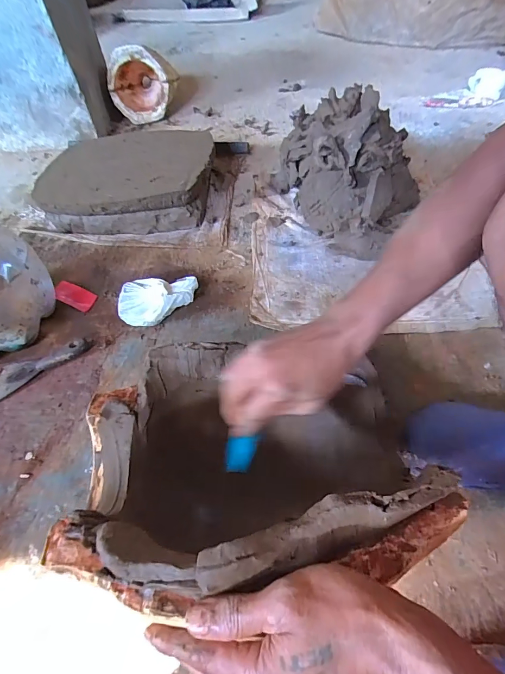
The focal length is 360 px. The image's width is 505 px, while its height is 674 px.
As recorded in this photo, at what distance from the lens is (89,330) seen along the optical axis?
2.141 ft

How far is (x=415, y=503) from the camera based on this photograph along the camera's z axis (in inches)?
9.88

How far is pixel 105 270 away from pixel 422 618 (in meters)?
0.756

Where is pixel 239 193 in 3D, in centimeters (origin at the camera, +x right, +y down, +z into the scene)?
(-3.4, -36.7, 91.5)

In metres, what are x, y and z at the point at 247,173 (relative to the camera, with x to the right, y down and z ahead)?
(-0.013, -0.444, 0.971)

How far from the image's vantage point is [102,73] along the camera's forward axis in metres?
1.231

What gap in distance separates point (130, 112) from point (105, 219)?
651 mm

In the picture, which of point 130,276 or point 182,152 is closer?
point 130,276

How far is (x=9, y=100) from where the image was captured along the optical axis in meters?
1.049

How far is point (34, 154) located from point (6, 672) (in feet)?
4.192

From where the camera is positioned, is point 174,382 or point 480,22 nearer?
point 174,382

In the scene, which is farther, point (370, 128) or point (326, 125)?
point (326, 125)

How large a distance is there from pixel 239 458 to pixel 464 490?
1.006 ft

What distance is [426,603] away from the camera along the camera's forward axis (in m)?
0.389

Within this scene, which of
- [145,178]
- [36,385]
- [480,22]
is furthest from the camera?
[480,22]

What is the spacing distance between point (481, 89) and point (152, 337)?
50.88 inches

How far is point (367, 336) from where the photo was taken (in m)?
0.331

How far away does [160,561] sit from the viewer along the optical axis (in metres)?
0.231

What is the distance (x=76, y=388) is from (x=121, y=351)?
0.093 metres

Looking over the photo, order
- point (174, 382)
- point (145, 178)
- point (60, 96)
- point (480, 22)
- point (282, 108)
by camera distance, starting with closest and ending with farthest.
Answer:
point (174, 382)
point (145, 178)
point (60, 96)
point (282, 108)
point (480, 22)

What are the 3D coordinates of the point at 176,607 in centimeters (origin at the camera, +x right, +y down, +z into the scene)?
(-5.0, 17.7, 23.4)

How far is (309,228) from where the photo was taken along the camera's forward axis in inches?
31.46

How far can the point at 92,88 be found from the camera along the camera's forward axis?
44.17 inches
